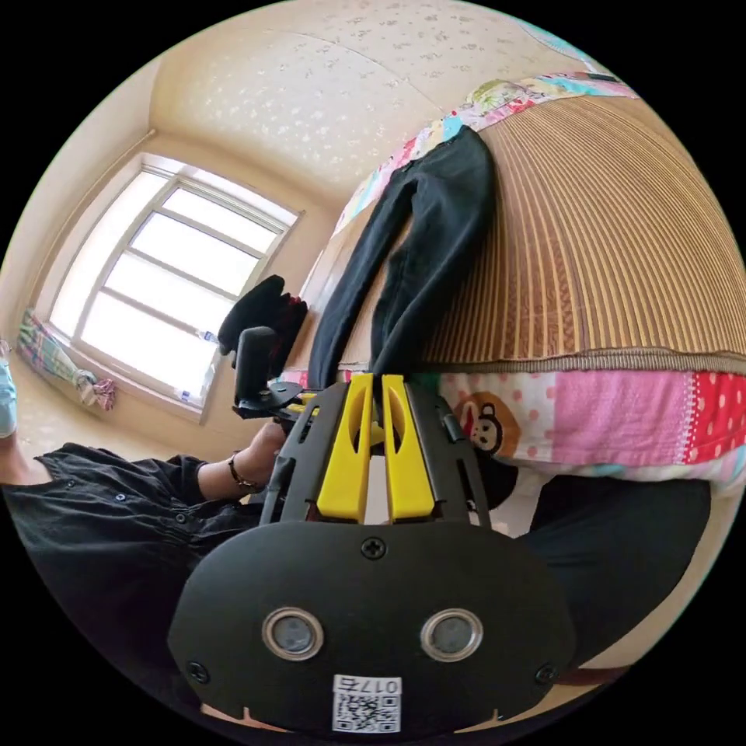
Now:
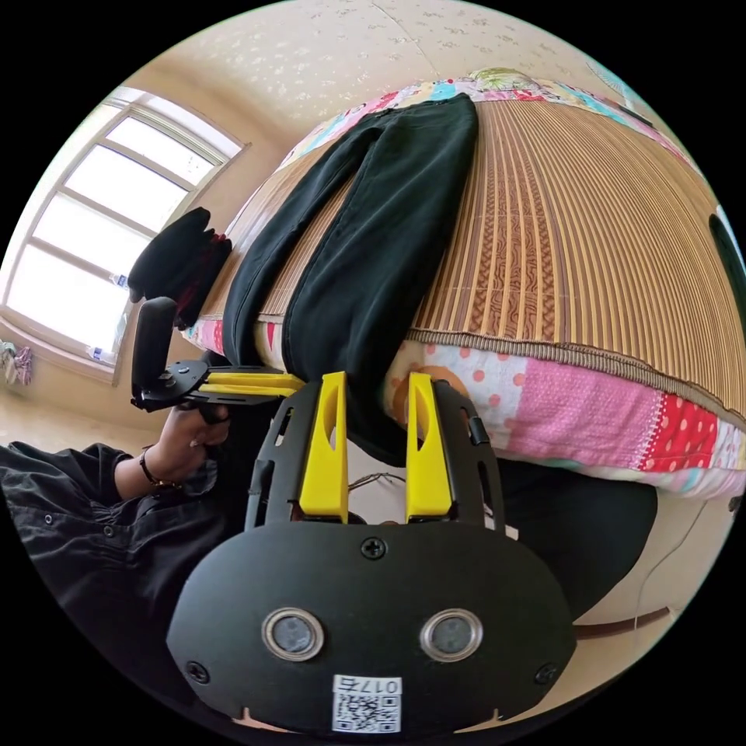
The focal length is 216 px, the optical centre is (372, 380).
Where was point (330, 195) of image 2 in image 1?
[385, 254]
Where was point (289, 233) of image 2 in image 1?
[357, 291]
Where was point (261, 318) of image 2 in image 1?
[340, 367]
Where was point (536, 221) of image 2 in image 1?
[549, 242]
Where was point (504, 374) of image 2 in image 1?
[538, 390]
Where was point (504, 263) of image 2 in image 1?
[527, 292]
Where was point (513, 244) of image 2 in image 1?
[533, 271]
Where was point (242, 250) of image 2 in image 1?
[318, 310]
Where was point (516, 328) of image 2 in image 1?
[542, 347]
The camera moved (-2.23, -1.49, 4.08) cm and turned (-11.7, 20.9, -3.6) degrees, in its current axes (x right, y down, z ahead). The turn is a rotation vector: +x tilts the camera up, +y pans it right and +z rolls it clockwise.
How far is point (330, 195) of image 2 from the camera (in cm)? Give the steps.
Same point in image 1: (385, 254)
Lens distortion: too large to triangulate
Estimated depth ≈ 31.1 cm
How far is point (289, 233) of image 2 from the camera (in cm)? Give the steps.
Same point in image 1: (357, 291)
Lens distortion: too large to triangulate
Estimated depth ≈ 30.0 cm
